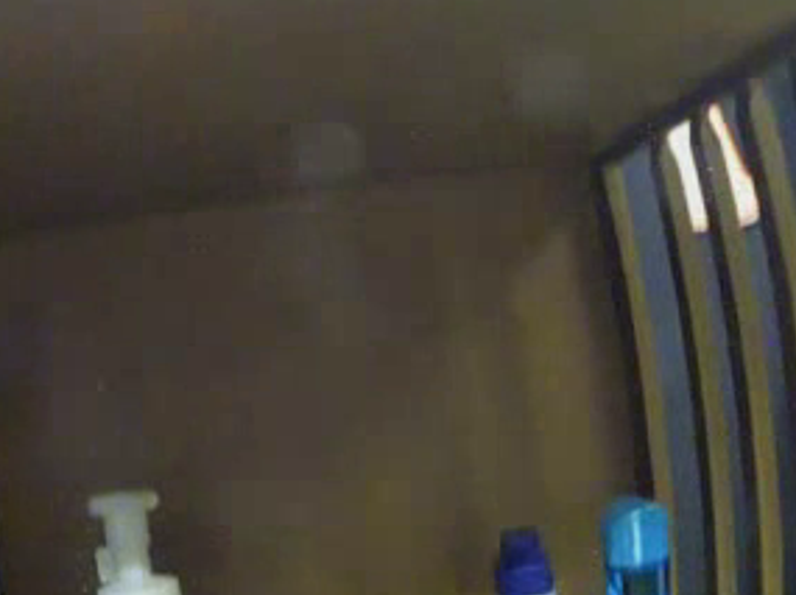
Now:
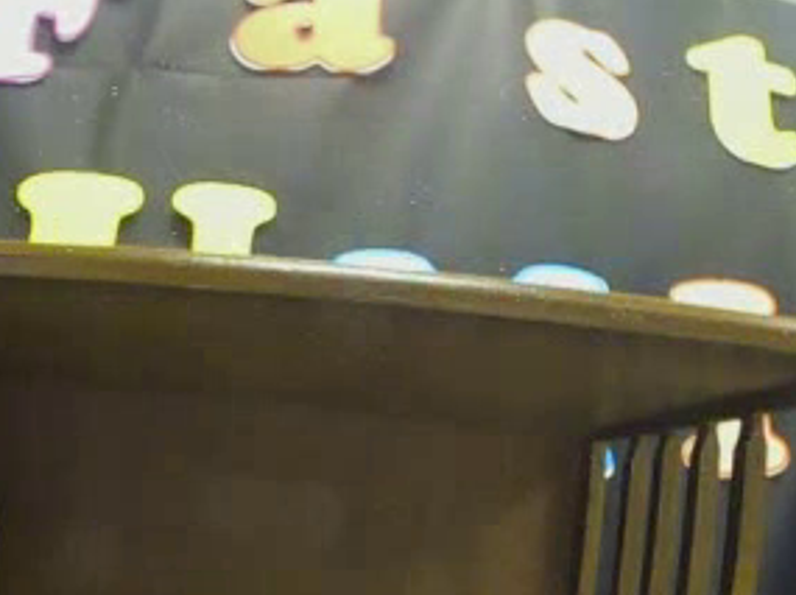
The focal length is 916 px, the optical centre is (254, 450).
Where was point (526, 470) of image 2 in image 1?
[536, 213]
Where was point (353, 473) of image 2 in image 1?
[353, 267]
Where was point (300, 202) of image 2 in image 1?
hidden
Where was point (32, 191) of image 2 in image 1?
out of view
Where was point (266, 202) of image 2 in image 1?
hidden
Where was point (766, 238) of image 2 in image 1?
out of view
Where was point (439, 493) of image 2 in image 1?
[455, 270]
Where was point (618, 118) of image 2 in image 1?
out of view
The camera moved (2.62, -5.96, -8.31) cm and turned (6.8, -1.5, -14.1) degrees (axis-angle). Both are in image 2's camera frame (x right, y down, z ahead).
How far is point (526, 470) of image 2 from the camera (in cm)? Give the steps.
In image 1: (536, 213)
Lens distortion: too large to triangulate
Estimated depth ≈ 62.0 cm
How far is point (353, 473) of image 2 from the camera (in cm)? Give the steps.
In image 1: (353, 267)
Lens distortion: too large to triangulate
Estimated depth ≈ 62.4 cm
